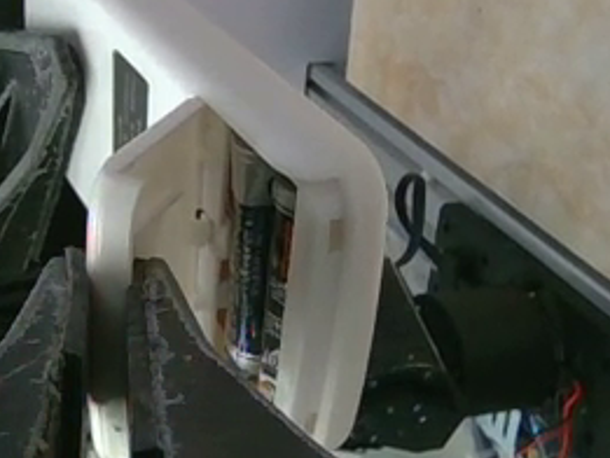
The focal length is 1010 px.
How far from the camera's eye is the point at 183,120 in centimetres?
14.3

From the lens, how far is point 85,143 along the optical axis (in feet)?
0.678

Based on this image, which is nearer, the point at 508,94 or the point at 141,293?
the point at 141,293

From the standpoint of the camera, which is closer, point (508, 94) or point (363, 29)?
point (508, 94)

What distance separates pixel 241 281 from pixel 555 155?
39.7 centimetres

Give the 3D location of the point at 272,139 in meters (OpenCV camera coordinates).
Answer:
(-0.005, -0.012, 0.140)

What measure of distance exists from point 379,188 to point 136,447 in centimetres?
6.3

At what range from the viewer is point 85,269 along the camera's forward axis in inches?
5.21

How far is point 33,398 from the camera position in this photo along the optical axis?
0.295 feet

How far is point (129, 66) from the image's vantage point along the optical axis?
0.576ft

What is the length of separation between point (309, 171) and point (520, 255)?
0.427 meters

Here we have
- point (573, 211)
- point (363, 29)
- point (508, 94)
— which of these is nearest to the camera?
point (573, 211)

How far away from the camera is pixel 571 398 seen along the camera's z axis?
0.513m

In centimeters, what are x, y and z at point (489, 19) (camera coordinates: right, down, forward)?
(9.8, -11.4, 56.0)

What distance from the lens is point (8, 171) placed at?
23.8 cm

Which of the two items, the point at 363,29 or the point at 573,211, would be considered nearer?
the point at 573,211

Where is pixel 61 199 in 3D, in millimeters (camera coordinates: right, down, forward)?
(-61, -7, 248)

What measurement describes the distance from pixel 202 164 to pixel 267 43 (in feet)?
2.025

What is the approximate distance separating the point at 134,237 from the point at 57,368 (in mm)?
37

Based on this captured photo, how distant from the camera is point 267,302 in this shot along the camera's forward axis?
0.149 m

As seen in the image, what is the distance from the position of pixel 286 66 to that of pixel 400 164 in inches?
6.08

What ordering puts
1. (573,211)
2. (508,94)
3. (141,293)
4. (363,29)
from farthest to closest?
1. (363,29)
2. (508,94)
3. (573,211)
4. (141,293)

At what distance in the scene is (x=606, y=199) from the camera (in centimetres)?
49.5
